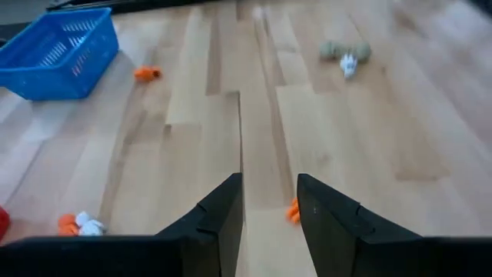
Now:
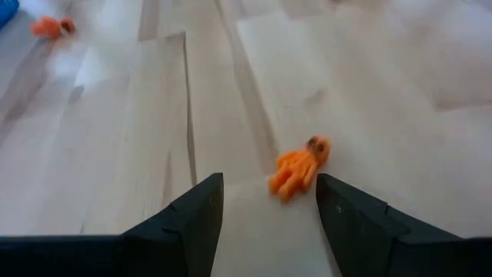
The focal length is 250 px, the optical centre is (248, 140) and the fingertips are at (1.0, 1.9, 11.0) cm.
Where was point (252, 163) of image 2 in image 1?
[277, 199]
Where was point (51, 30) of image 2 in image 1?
[146, 76]
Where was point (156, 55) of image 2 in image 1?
[219, 108]
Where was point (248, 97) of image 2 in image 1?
[280, 153]
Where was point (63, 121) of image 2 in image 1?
[161, 151]
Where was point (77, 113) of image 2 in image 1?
[169, 146]
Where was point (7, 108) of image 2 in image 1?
[124, 133]
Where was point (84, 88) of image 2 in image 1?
[171, 126]
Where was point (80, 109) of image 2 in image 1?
[171, 143]
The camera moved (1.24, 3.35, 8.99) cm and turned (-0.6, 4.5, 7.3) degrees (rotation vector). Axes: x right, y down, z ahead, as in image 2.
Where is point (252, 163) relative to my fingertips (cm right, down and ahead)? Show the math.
In image 1: (277, 199)
Lens distortion: small
With the camera's turn undone = (277, 199) rotated by (0.6, -4.5, -7.3) degrees = (264, 193)
Shift in y = 193 - 163 = 30 px
Pixels from centre = 193 - 140 = 53 px
Depth = (focal length * move down - pixels from centre * move ahead) / shift = (250 * 3.35 - 53 * 8.99) / 30 = (837.5 - 476.47) / 30 = 361.03 / 30 = 12.0 cm
Right of the camera = (x - centre x) * depth / focal length = (252 - 248) * 12.0 / 250 = 0.2 cm
Down from the camera = (y - centre y) * depth / focal length = (163 - 140) * 12.0 / 250 = 1.1 cm
From the fingertips = (right, down, depth) - fingertips = (0.2, 1.1, 12.0) - (1.0, 1.9, 11.0) = (-0.8, -0.8, 1.0) cm
Would closing now pinch that exact spot? maybe
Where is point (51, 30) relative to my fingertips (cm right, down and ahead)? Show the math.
In image 1: (146, 76)
Lens distortion: small
With the camera's turn undone = (146, 76) rotated by (0.6, -4.5, -7.3) degrees = (114, 86)
Shift in x = 114 - 51 = 63 px
Pixels from centre = 114 - 248 = -134 px
Depth = (focal length * move right - pixels from centre * move ahead) / shift = (250 * 1.24 - (-134) * 8.99) / 63 = (310 - (-1204.66)) / 63 = 1514.66 / 63 = 24.0 cm
Right of the camera ≈ -19.2 cm
Down from the camera ≈ -10.7 cm
From the fingertips = (right, down, depth) - fingertips = (-19.2, -10.7, 24.0) - (1.0, 1.9, 11.0) = (-20.2, -12.6, 13.0) cm
Would closing now pinch that exact spot? no
